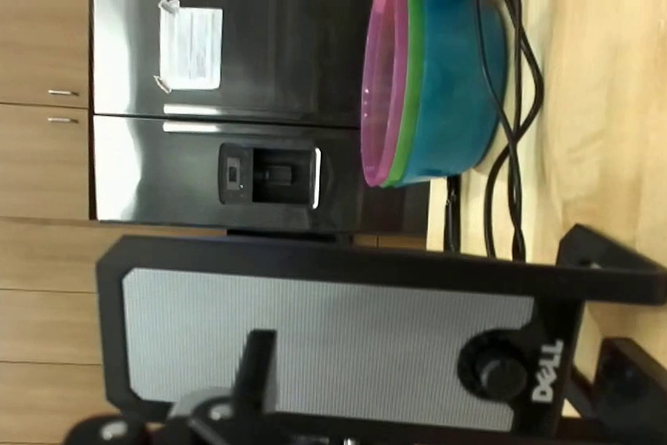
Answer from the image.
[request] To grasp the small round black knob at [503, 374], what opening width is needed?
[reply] 1.6 centimeters
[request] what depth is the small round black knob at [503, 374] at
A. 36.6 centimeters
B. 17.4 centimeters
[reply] B. 17.4 centimeters
